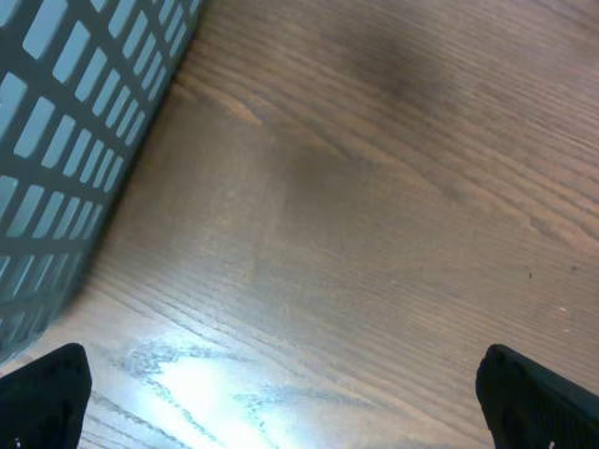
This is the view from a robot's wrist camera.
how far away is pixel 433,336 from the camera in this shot approx. 0.335 m
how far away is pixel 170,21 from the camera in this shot approx. 0.259 m
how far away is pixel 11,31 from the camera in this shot approx. 0.131 m
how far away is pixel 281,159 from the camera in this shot approx. 0.339 m
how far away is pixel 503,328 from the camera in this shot approx. 0.340 m
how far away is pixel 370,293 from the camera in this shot approx. 0.334 m
